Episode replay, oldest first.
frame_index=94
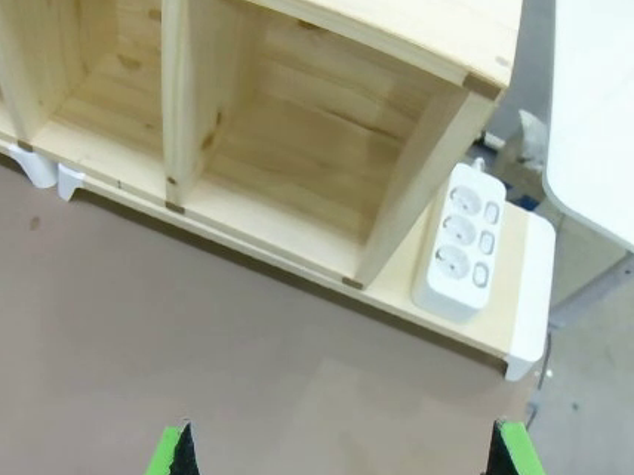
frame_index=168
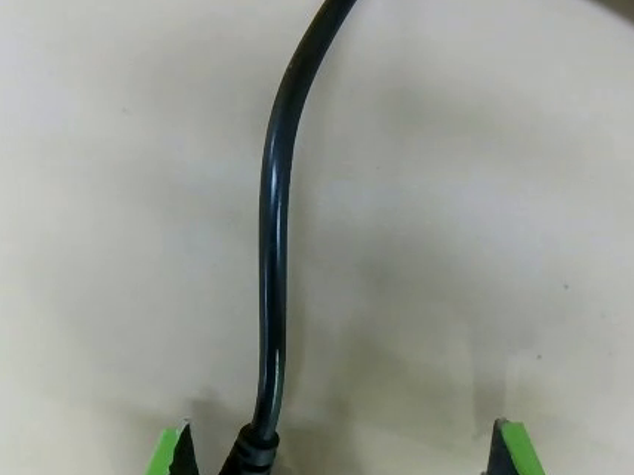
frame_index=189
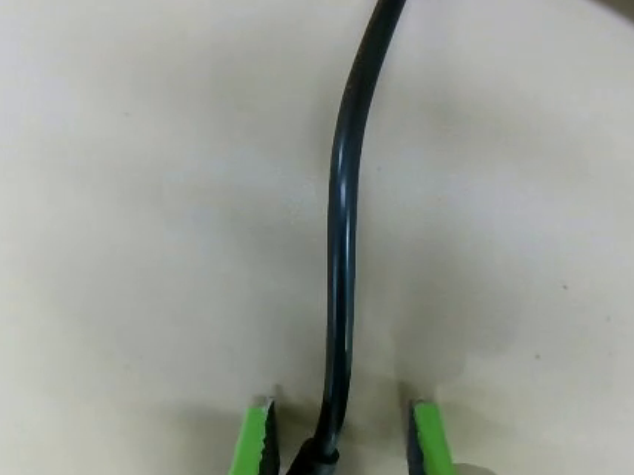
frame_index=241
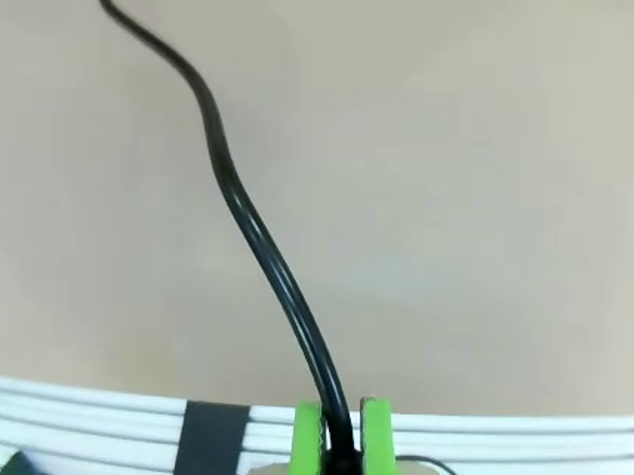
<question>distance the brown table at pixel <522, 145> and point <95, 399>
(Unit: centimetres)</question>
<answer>about 44 centimeters</answer>
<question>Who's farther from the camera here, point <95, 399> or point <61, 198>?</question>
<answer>point <95, 399></answer>
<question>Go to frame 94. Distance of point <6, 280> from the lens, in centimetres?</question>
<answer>about 50 centimeters</answer>
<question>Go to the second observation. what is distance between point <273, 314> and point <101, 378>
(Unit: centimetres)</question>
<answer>about 7 centimeters</answer>
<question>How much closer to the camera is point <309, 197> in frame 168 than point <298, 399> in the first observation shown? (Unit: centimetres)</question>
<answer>36 centimeters</answer>
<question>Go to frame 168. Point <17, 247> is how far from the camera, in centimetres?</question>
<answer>about 16 centimeters</answer>
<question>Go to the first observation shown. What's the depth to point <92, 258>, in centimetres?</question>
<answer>about 53 centimeters</answer>
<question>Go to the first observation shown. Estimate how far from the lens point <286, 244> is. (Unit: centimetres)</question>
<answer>about 52 centimeters</answer>
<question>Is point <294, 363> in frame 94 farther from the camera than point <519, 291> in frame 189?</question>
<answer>yes</answer>
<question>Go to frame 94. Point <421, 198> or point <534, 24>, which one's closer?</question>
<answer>point <421, 198></answer>
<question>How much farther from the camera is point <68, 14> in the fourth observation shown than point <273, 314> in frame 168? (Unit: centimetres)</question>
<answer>21 centimeters</answer>
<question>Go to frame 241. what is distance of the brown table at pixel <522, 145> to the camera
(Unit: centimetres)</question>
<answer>about 35 centimeters</answer>
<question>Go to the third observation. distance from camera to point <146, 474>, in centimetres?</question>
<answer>about 16 centimeters</answer>
